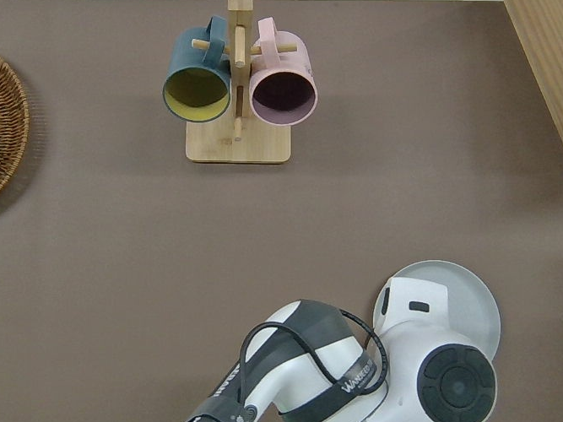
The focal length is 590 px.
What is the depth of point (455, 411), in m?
0.47
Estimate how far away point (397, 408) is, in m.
0.48
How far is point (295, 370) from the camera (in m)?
0.50
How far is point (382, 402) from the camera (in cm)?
51.1
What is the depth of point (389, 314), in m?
0.62
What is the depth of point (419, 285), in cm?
63.5
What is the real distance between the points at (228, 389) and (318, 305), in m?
0.12
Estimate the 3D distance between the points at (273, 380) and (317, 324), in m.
0.06
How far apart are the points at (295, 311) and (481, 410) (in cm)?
17.3
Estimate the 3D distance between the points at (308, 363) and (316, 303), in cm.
6.2
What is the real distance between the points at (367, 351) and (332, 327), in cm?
13.4
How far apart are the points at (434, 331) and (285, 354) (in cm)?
13.4
